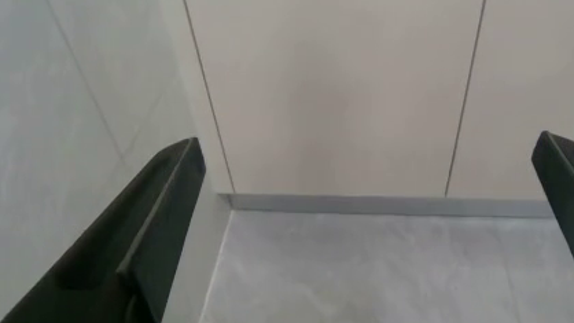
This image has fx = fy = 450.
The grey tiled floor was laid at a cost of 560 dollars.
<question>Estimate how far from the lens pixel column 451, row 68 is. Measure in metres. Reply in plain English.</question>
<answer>Approximately 0.60 metres.</answer>
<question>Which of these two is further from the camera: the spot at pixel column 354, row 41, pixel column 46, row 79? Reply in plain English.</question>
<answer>The spot at pixel column 354, row 41 is further away.</answer>
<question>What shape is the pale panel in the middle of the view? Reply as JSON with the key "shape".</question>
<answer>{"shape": "rectangular"}</answer>
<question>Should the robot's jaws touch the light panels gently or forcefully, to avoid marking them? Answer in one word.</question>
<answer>Gently</answer>
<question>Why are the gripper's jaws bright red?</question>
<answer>The gripper's jaws aren't red; they are black or very dark.</answer>
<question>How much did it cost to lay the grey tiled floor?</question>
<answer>It cost 560 dollars to lay the grey tiled floor.</answer>
